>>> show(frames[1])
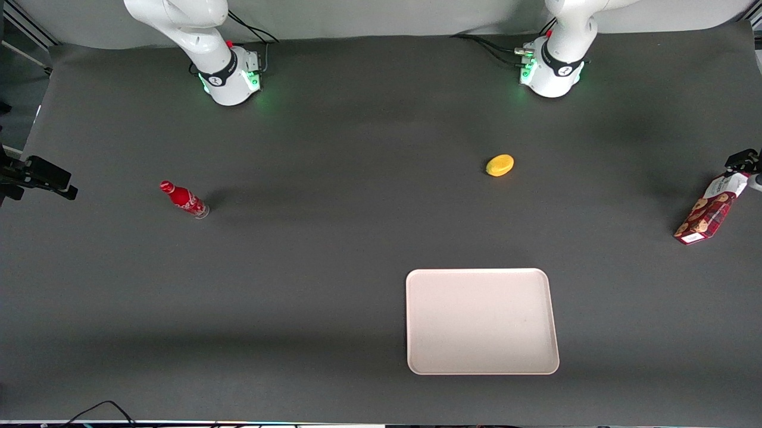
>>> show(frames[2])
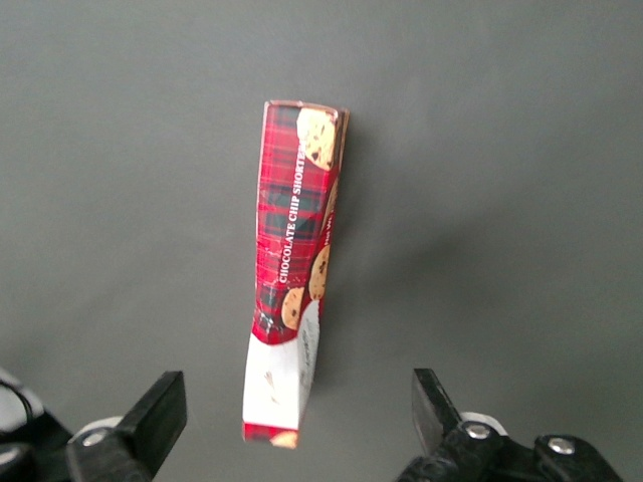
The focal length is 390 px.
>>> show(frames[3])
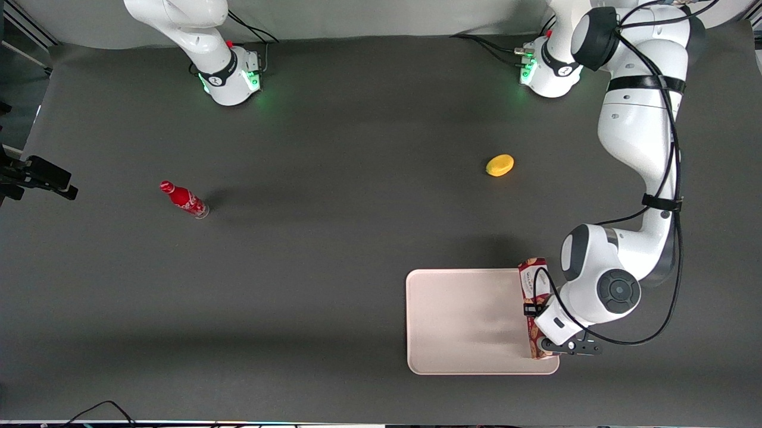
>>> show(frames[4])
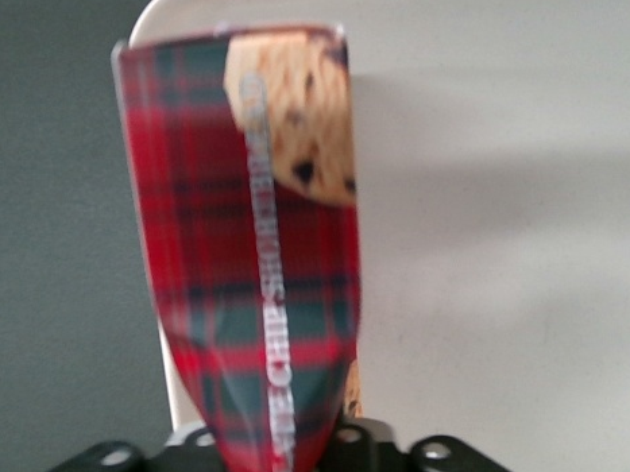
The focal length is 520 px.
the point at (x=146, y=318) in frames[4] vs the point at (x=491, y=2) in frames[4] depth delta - 3.5cm
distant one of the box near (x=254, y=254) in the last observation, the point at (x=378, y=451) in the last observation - the point at (x=378, y=451) in the last observation
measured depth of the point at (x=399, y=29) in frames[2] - 28.4cm
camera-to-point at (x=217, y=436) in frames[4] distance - 9.7cm
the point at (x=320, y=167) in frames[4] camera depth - 9.0cm
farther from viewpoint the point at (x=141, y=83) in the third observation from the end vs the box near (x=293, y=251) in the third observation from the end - the point at (x=141, y=83) in the third observation from the end
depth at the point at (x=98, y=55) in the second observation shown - 30.7cm
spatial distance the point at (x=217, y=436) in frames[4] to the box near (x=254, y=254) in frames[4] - 3.5cm
